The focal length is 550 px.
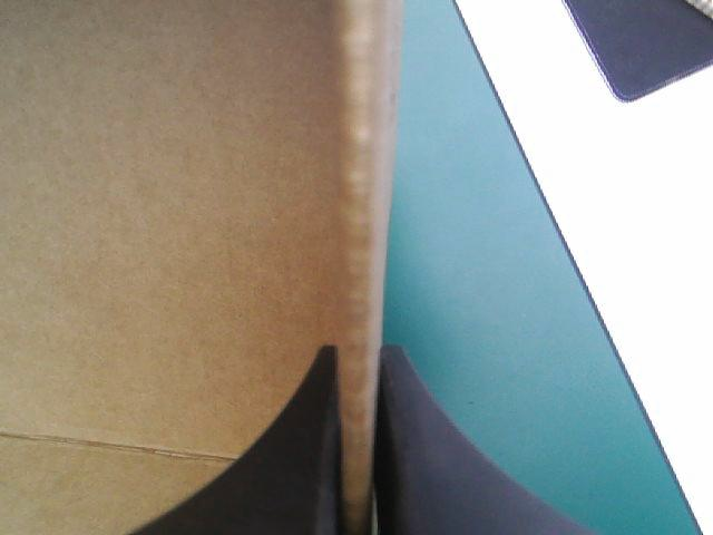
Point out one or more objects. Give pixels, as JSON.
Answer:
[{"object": "box wall", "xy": [362, 201]}]

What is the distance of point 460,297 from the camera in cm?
29.3

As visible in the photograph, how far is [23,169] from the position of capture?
18.3 centimetres

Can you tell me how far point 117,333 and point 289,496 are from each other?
0.158 m

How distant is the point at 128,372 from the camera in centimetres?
21.0

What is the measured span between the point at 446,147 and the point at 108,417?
207 millimetres

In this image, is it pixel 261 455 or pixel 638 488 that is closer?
pixel 261 455

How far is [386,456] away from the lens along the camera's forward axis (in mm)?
87

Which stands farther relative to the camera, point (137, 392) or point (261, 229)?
point (137, 392)

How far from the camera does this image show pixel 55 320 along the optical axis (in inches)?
8.08

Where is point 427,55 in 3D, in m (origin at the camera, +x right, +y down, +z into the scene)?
(0.040, -0.103, 0.306)

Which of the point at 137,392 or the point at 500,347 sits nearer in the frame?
the point at 137,392

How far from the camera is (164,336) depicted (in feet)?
0.659

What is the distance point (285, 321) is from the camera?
0.620ft

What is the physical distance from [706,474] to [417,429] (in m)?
0.269

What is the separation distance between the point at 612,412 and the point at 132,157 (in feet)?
0.836

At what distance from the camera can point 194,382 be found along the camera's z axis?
0.678 feet

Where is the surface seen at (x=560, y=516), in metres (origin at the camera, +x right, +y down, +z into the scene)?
(0.024, 0.032, 0.064)
